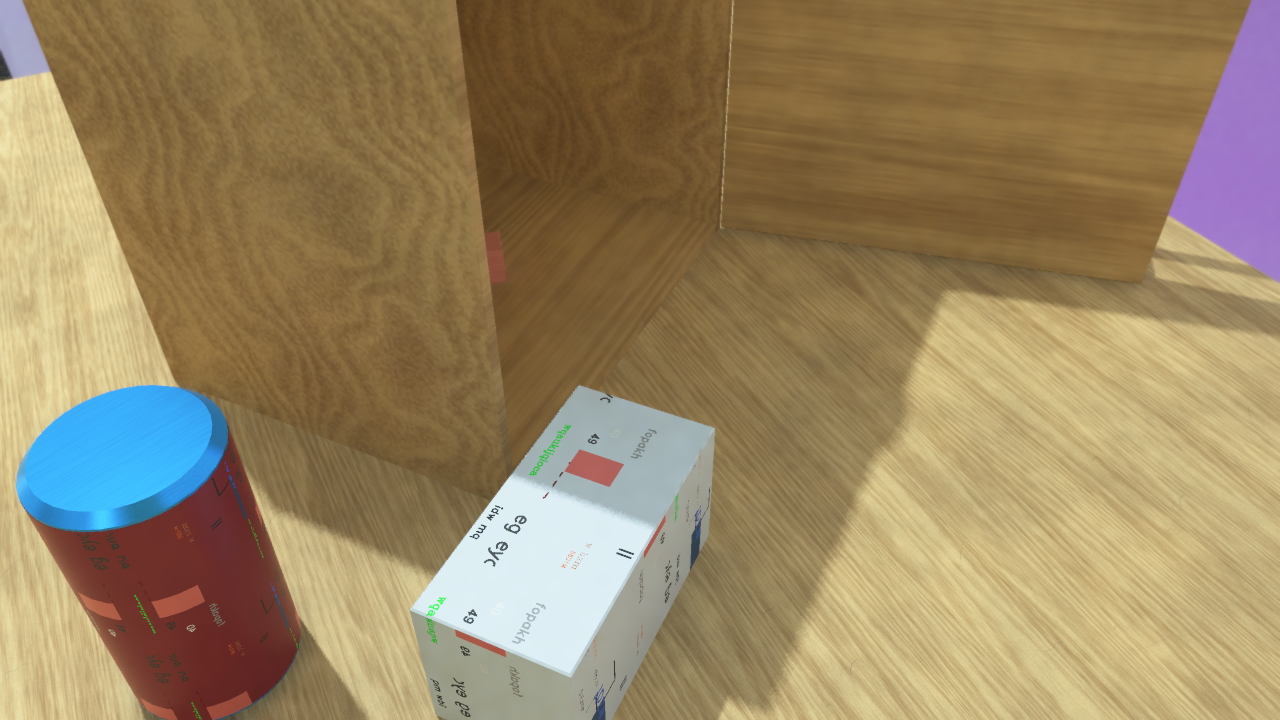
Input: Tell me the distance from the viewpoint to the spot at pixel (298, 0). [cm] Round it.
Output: about 35 cm
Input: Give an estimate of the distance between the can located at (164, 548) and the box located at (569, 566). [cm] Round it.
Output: about 13 cm
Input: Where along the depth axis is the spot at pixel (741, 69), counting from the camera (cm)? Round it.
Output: about 58 cm
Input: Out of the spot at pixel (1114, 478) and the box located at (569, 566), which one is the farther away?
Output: the spot at pixel (1114, 478)
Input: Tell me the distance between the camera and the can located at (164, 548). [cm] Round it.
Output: about 34 cm
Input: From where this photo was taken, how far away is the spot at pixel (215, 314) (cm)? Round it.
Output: about 49 cm
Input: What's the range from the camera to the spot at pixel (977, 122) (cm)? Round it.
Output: about 57 cm
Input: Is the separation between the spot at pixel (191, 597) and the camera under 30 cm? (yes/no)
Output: no
